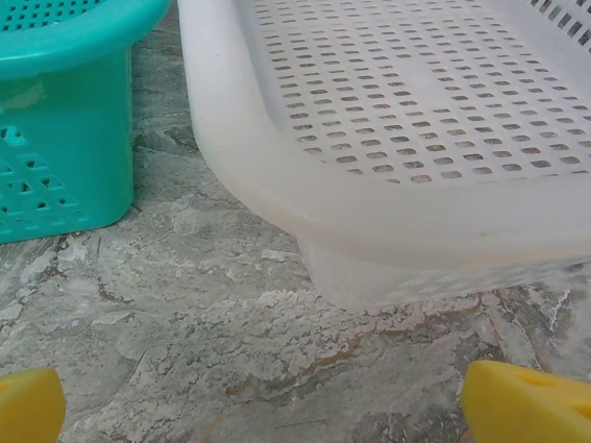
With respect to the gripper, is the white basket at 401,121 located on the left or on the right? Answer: For the white basket at 401,121, it's right.
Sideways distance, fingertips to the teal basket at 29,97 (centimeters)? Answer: 6.1 cm left, roughly.
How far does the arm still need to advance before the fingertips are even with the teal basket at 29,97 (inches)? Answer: Estimated 1.6 in.
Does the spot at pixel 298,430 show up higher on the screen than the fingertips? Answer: No.
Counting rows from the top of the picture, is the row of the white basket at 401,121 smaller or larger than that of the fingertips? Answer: The row number is smaller for the white basket at 401,121.
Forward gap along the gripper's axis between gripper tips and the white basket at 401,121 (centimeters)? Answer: Estimated 15.7 cm.
